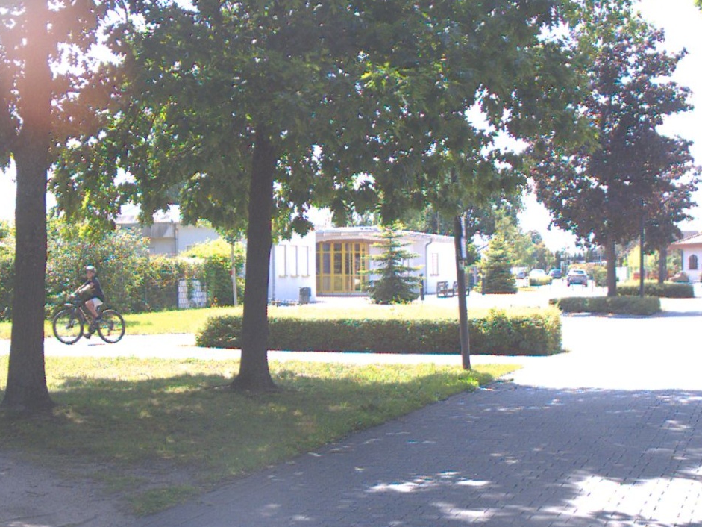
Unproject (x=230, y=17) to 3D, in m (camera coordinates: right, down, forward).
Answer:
(-1.30, -2.53, 13.02)

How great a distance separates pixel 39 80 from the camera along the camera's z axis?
12.5 meters

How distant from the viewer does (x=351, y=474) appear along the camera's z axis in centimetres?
968

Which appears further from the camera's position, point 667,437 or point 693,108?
point 693,108

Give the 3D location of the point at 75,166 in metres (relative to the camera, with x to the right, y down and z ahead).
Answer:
(-3.93, -1.33, 17.03)

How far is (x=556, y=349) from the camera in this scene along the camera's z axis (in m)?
24.1

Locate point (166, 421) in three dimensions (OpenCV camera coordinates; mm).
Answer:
(-1941, 1584, 12542)

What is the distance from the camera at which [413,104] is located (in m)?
11.5

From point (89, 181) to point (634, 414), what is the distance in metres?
8.16

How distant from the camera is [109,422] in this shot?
482 inches

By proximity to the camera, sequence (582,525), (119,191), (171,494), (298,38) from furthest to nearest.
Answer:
(119,191) > (298,38) > (171,494) > (582,525)

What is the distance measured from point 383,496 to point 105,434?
147 inches

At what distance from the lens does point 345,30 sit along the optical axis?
42.4ft

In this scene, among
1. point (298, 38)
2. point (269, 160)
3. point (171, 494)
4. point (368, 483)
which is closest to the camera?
point (171, 494)

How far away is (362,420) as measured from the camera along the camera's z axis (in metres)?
12.7

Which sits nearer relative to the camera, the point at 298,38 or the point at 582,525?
the point at 582,525

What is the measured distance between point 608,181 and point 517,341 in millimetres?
22295

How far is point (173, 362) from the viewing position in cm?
1956

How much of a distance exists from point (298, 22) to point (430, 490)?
18.4 feet

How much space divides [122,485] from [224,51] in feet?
17.8

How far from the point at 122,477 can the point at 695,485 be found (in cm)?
438

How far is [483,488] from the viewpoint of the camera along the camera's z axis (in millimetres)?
9085
